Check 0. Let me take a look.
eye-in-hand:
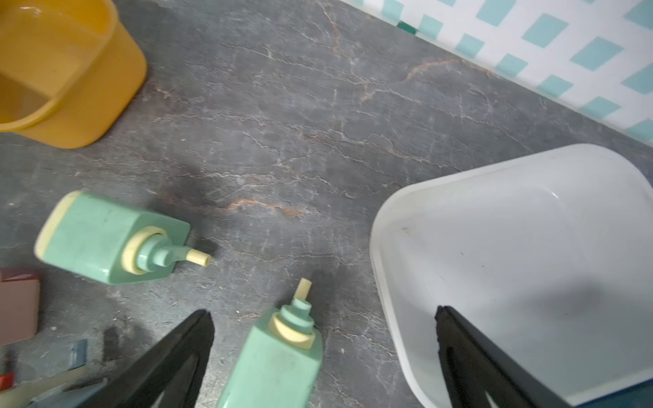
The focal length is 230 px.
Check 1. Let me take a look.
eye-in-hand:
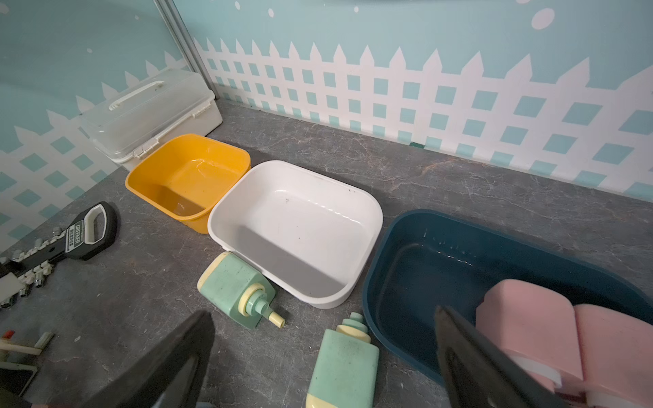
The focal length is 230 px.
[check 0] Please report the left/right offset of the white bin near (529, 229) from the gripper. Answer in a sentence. Measured left/right from the fingertips, the white bin near (529, 229) sits 22.3 cm to the right.
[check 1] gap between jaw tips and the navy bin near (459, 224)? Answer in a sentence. The Euclidean distance from the gripper fingertips to the navy bin near (459, 224) is 25.6 cm.
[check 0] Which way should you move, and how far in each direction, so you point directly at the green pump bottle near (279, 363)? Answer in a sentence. To aim the arm at the green pump bottle near (279, 363), jog it 2.8 cm to the left and 6.9 cm down.
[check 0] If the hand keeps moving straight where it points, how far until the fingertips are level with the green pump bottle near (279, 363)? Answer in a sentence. Measured along the approach axis, the fingertips are short of the green pump bottle near (279, 363) by 2.5 cm.
